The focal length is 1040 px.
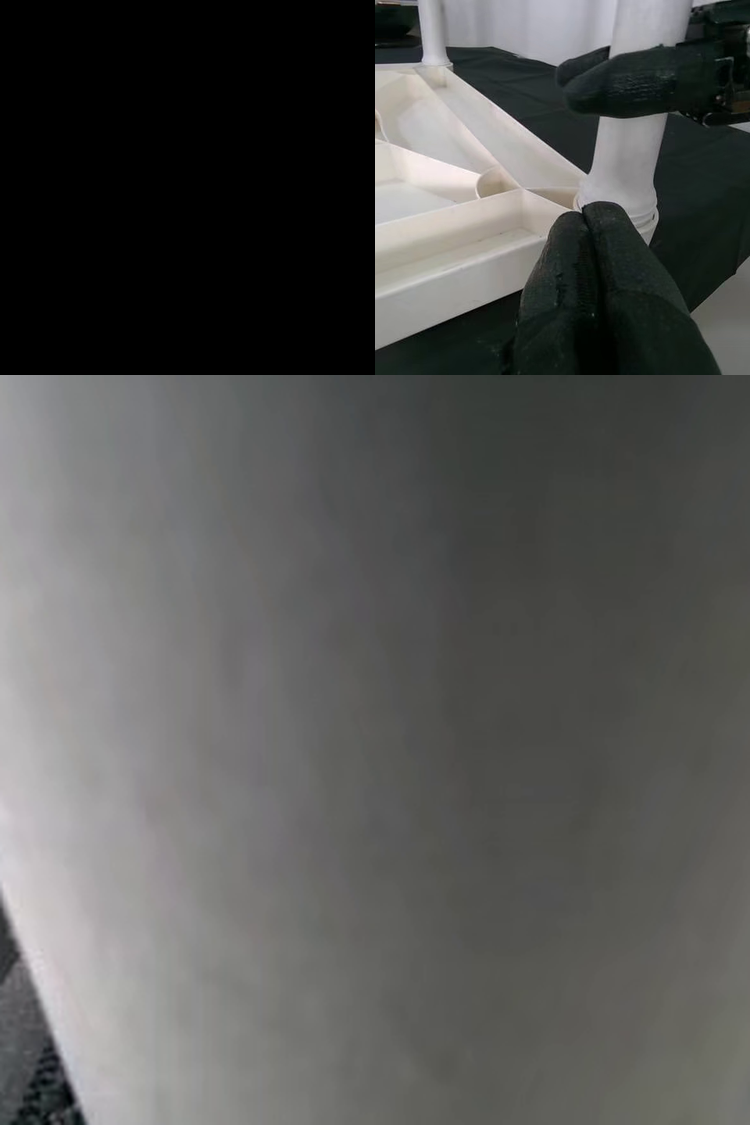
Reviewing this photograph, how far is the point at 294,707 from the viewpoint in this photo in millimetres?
46

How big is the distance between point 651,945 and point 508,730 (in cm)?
1.5

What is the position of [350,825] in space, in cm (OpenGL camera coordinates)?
(-0.1, -0.4, -4.9)

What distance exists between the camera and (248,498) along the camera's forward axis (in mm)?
42

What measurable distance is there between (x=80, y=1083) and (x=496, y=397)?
0.045 metres

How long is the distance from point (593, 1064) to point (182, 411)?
39mm

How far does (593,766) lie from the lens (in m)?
0.048

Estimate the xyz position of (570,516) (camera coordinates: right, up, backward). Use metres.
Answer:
(0.008, 0.010, -0.043)

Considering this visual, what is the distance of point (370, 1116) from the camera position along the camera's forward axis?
57mm

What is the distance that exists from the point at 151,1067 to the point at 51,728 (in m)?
0.022

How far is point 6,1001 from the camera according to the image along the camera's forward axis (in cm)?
7.2

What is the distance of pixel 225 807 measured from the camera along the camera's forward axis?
0.159 feet

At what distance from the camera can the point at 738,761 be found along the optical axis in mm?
49

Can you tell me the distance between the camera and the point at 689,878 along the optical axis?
2.04 inches

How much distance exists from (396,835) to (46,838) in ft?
0.061

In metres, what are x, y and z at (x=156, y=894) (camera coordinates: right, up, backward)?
(-0.011, -0.007, -0.052)

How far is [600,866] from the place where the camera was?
5.1 centimetres
